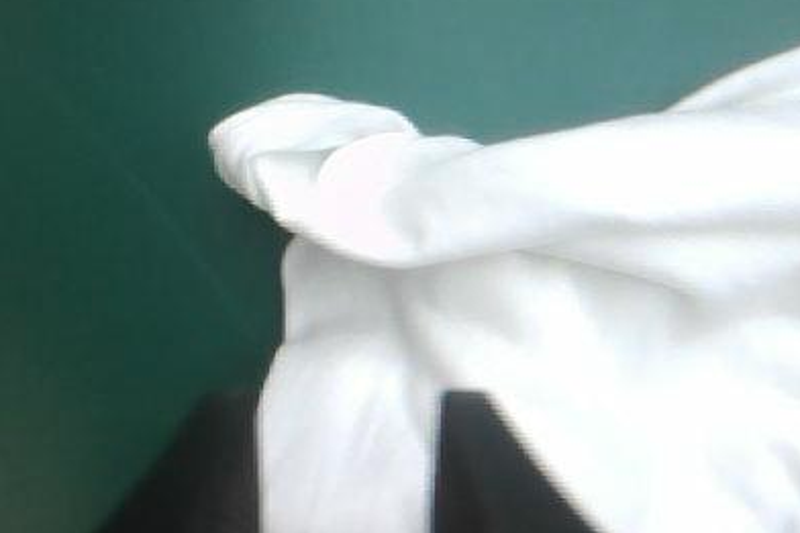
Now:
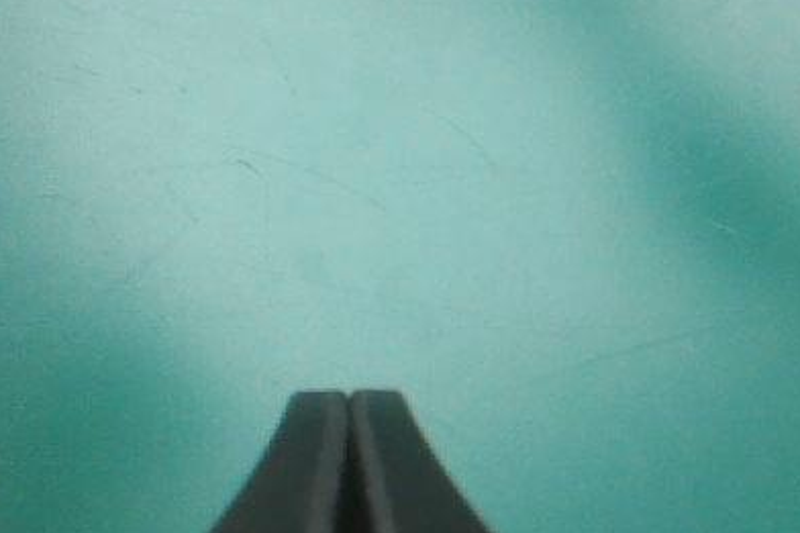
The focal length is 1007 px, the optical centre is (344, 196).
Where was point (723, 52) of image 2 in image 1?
out of view
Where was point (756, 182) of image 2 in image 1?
out of view
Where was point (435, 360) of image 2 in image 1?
out of view
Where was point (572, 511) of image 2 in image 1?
out of view
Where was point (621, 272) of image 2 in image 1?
out of view
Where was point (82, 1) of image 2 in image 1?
out of view
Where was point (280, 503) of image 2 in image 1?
on the gripper
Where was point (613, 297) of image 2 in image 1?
out of view
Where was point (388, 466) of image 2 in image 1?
on the gripper
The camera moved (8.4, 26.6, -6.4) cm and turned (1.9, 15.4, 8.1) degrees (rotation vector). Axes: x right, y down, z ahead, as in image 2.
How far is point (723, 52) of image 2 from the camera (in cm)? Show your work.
Match in image 1: out of view, so can't triangulate
Depth by eye ≈ 37.5 cm
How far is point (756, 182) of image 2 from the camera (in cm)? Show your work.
Match in image 1: out of view, so can't triangulate
Depth by eye ≈ 37.2 cm
